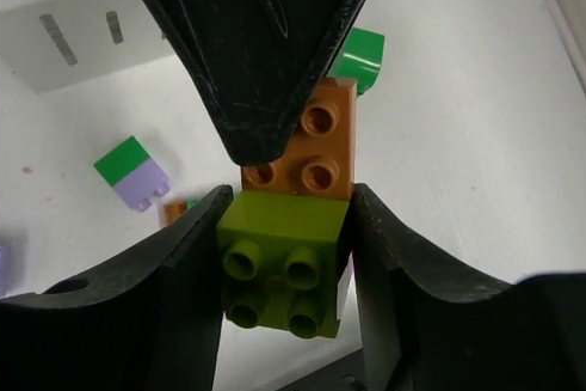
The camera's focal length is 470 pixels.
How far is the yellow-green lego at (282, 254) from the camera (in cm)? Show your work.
Real span ~ 3.4 cm
Endpoints: (275, 328), (288, 195)
Apparent span = sqrt((288 - 275)**2 + (328 - 195)**2) = 134 px
Depth = focal length * real span / apparent span = 470 * 3.4 / 134 = 11.9 cm
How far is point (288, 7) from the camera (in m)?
0.099
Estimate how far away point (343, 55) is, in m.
0.351
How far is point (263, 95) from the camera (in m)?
0.111
